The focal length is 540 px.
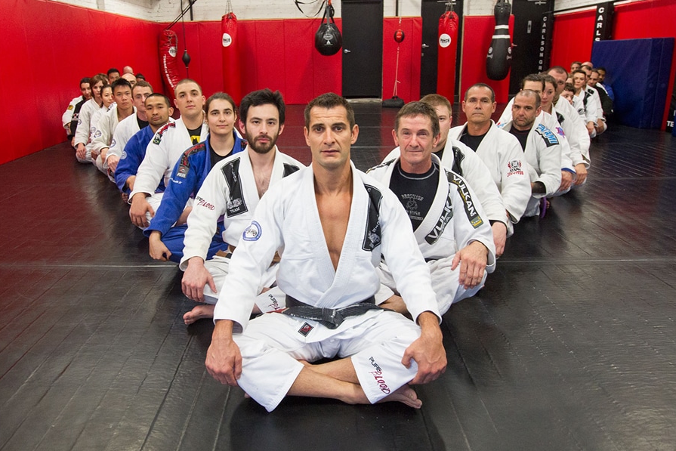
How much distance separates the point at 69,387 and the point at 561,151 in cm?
378

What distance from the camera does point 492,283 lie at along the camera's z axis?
3.01 metres

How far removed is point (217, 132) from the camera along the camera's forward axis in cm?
306

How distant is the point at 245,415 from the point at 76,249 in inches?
88.4

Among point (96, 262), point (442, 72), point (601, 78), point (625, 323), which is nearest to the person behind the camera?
point (625, 323)

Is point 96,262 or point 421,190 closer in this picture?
point 421,190

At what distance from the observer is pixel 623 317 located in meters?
2.56

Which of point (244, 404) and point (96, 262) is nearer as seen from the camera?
point (244, 404)

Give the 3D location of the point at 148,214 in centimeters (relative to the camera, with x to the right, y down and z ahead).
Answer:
(-132, -8, 373)

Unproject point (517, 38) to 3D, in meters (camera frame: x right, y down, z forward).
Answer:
(4.43, -4.64, 13.26)

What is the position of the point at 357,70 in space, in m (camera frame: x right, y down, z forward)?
(0.49, -3.85, 13.32)

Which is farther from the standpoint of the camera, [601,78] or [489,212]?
[601,78]

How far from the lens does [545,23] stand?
13187 mm

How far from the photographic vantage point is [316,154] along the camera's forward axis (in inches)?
78.7

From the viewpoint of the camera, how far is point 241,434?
5.80 feet

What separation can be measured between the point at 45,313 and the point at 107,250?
37.0 inches

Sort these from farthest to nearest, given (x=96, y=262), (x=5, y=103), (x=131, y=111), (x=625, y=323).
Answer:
(x=5, y=103) → (x=131, y=111) → (x=96, y=262) → (x=625, y=323)

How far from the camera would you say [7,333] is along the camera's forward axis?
8.07 feet

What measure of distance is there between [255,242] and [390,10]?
12.2 metres

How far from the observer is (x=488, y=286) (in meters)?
2.98

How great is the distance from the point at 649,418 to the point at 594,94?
687 cm

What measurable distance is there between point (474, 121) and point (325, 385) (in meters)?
2.32

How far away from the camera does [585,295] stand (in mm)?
2807
